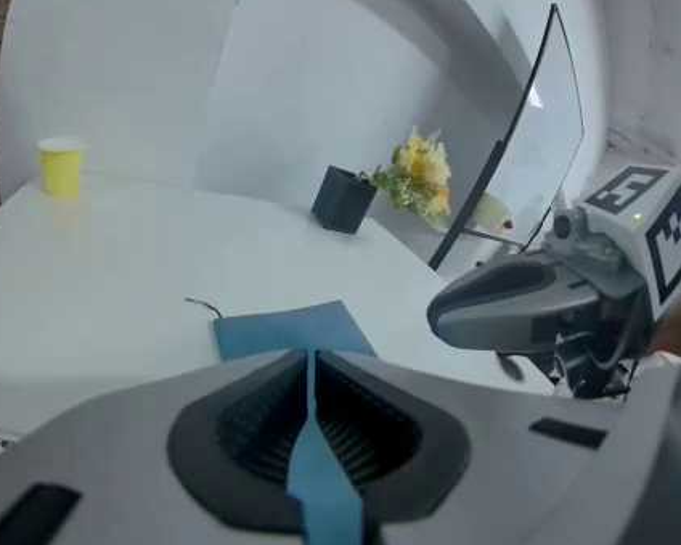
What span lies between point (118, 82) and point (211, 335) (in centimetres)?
42.3

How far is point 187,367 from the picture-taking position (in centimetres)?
17.1

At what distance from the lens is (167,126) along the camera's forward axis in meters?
0.306

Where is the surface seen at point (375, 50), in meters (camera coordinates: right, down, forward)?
(0.124, -0.647, 0.543)

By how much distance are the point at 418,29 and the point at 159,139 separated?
2.770ft

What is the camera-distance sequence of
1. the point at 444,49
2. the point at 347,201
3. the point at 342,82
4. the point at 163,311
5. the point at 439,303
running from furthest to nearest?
1. the point at 444,49
2. the point at 342,82
3. the point at 347,201
4. the point at 163,311
5. the point at 439,303

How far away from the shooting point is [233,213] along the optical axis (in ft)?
1.313

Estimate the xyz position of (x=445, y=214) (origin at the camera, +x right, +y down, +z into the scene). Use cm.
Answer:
(21.1, -11.0, 45.8)

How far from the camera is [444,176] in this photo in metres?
0.431

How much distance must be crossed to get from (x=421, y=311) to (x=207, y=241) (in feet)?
1.150

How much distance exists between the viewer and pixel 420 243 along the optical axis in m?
1.323

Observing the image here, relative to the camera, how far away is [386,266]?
48.9cm

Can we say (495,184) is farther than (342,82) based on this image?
Yes

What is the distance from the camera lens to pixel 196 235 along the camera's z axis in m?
0.305

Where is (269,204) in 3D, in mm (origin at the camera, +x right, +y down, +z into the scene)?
(-155, -146, 496)

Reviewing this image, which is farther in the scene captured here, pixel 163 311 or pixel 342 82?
pixel 342 82

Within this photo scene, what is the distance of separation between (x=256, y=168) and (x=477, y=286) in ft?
2.072

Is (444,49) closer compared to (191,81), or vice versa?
(191,81)

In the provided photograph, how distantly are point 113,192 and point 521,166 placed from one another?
1255 millimetres

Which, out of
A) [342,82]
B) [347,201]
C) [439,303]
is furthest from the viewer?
[342,82]

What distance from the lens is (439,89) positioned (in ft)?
2.442

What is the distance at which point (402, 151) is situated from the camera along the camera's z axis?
1.429 ft

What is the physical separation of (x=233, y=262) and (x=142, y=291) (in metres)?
0.121
